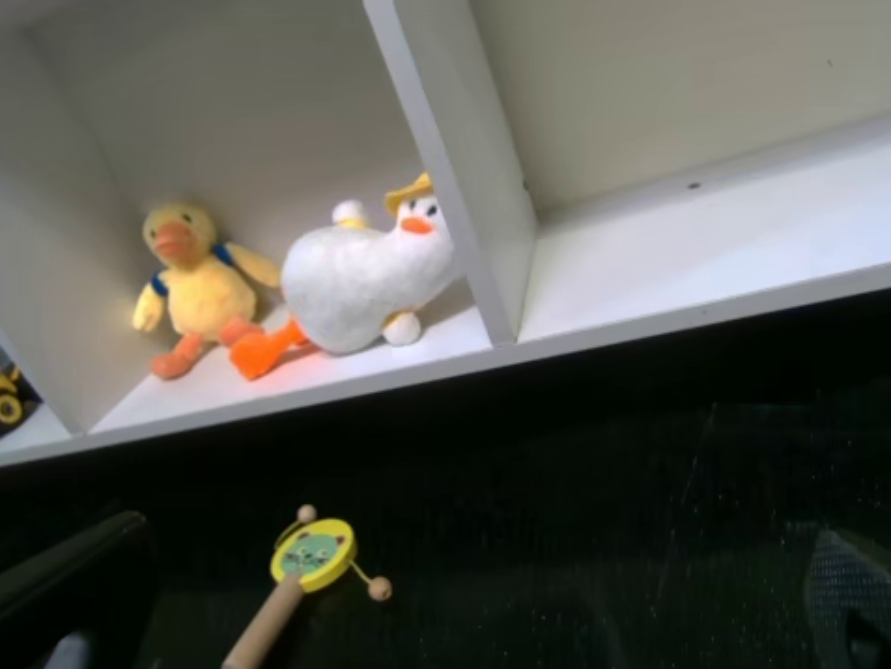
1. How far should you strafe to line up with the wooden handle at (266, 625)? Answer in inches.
Something like 3.8 in to the left.
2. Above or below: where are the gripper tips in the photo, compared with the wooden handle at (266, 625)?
In the photo, the gripper tips are above the wooden handle at (266, 625).
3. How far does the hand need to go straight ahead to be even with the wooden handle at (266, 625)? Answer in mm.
132 mm more.
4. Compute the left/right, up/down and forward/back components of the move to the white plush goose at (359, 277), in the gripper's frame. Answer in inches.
You'd move 2.2 in to the left, 2.3 in down and 9.7 in forward.
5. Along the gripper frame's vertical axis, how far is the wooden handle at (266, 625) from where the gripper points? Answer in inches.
The up/down offset of the wooden handle at (266, 625) from the tool axis, in the gripper's own frame, is 8.0 in down.
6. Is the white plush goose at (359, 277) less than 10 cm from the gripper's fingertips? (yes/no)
no
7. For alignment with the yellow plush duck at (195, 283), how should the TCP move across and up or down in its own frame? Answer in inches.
The alignment correction needed for the yellow plush duck at (195, 283) in gripper coordinates is 7.8 in to the left and 4.1 in down.
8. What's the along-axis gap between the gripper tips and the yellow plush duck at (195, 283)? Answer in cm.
34.9 cm in the pointing direction.
